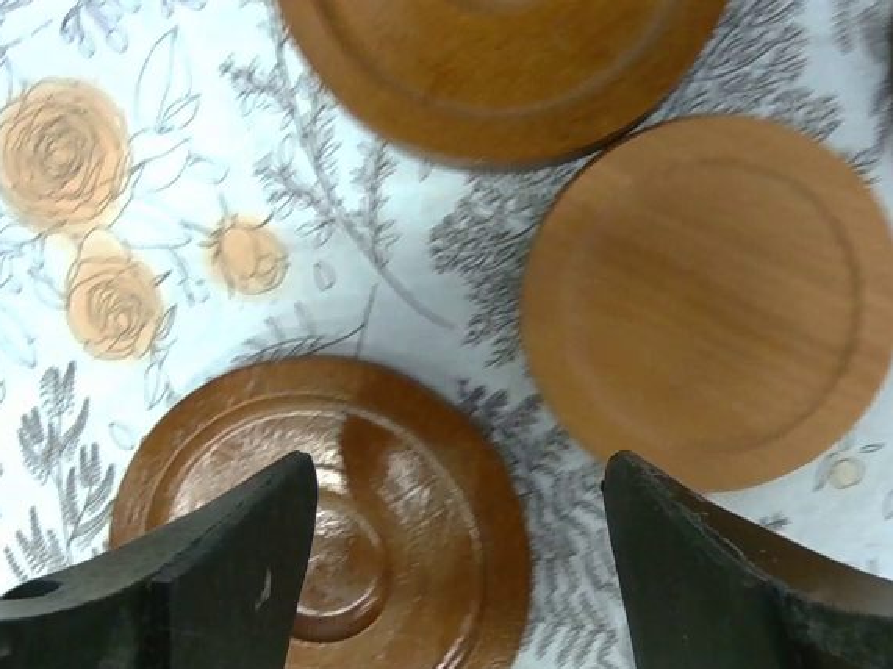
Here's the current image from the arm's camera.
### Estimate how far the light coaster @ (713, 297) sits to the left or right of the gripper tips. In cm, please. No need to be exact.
right 6

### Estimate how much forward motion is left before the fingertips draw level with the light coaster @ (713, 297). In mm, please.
37

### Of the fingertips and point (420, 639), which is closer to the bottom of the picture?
point (420, 639)

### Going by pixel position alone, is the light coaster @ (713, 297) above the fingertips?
yes

